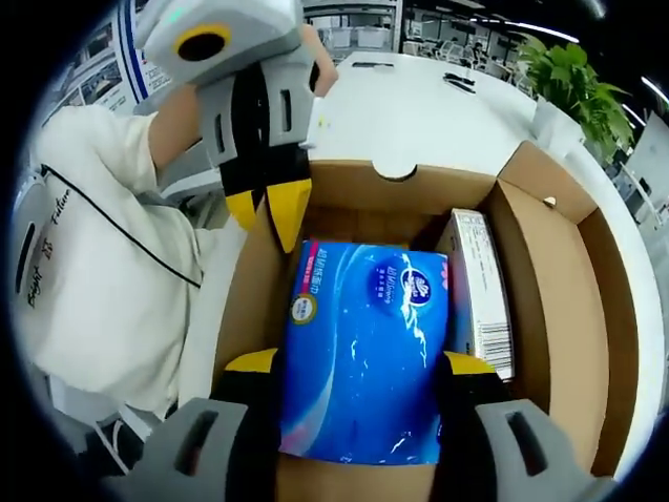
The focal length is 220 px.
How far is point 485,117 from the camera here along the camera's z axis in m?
0.383

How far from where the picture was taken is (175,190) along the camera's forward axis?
16.64 inches

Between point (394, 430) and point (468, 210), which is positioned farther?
point (468, 210)

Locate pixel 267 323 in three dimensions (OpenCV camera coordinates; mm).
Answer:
(-43, 46, 131)

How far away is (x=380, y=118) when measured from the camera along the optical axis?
348 millimetres

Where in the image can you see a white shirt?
(93, 262)

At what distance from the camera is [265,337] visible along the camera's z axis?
0.128 metres

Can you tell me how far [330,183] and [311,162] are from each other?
0.067 ft

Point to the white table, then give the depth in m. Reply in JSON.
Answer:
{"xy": [419, 104], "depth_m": 0.394}

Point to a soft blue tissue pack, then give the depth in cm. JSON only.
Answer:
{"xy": [367, 346], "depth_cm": 10.1}

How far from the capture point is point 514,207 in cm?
10.4

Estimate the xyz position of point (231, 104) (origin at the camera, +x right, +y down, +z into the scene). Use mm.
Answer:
(-65, -88, 102)

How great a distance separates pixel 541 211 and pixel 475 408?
0.157m

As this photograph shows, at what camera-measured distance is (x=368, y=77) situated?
1.743 ft

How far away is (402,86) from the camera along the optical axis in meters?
0.472

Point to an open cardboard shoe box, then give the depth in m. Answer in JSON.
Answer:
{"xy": [398, 186], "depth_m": 0.142}

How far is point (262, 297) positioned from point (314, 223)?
0.283ft

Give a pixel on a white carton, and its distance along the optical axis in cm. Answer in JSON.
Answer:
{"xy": [477, 283], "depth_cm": 10.7}

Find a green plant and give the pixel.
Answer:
[571,88]

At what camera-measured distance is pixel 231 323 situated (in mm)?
97

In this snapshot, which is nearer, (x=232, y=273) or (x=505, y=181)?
(x=505, y=181)

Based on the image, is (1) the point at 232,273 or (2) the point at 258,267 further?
(1) the point at 232,273

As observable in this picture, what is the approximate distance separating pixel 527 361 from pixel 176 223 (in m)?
0.454
